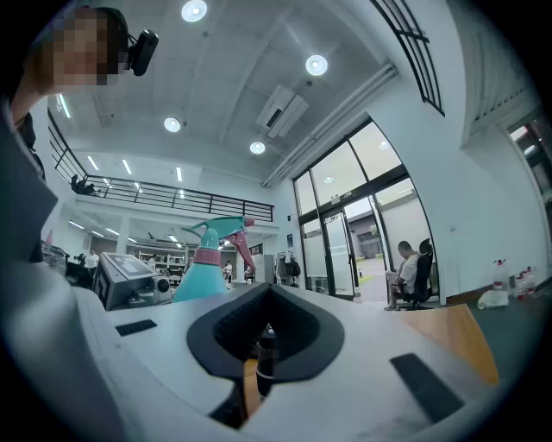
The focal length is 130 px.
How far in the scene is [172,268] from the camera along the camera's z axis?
4.88m

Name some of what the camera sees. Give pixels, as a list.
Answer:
- bottle [201, 270]
